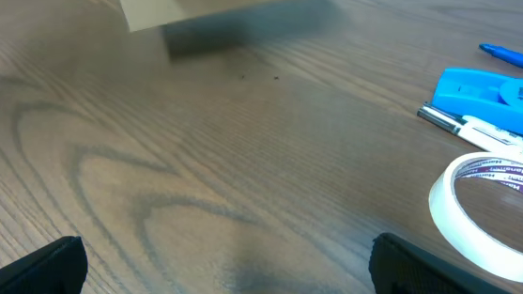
Query: In the photo, does the blue pen appear to the left of the hand? (yes/no)
Result: no
Query: In the photo, does the tape roll appear to the left of the hand? (yes/no)
Result: no
Query: In the direction the gripper is pointing, how far off is the blue pen (centimetres)?
Result: 28.3 cm
Query: How much should the hand move up or down, in its own frame, to line up with the blue pen (centimetres)?
Result: 2.4 cm up
Query: Given the gripper's current pointing direction, how far ahead of the fingertips is the tape roll (centimetres)?
Result: 13.9 cm
